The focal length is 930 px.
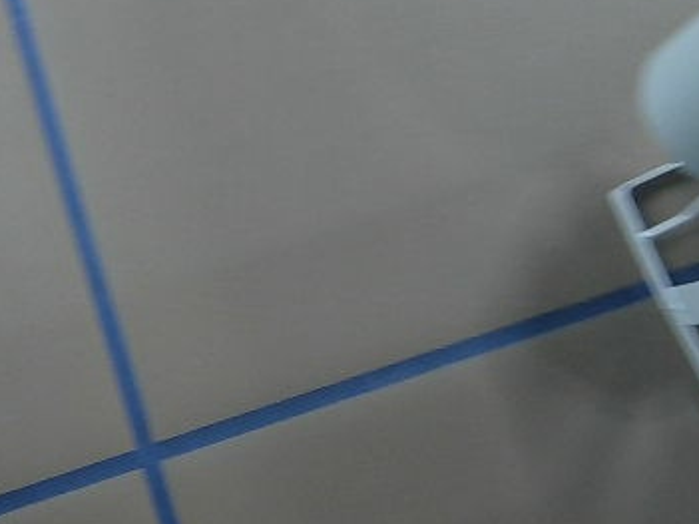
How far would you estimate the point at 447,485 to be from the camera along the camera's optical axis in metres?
0.48

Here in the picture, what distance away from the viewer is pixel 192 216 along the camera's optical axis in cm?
49.6

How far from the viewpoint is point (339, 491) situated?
483 mm

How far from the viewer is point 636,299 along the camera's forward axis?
496 mm

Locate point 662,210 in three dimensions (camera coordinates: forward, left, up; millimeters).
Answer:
(501, -164, 27)

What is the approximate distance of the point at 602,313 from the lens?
1.624ft

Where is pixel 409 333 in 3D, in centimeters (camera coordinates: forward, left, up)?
(49.2, -3.1, -3.8)

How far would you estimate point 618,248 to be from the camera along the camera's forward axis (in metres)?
0.50

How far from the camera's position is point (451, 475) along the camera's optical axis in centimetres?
48.5

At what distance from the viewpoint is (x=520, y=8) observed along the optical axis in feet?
1.68

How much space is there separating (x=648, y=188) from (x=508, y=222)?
0.07 m

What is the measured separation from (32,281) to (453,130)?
9.50 inches

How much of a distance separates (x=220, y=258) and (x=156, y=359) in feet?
0.21

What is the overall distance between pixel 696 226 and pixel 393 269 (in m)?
0.16

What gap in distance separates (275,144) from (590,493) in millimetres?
245

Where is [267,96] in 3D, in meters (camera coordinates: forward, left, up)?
(0.504, 0.045, 0.090)

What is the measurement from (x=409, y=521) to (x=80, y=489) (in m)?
0.17

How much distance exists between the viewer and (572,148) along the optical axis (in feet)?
1.65
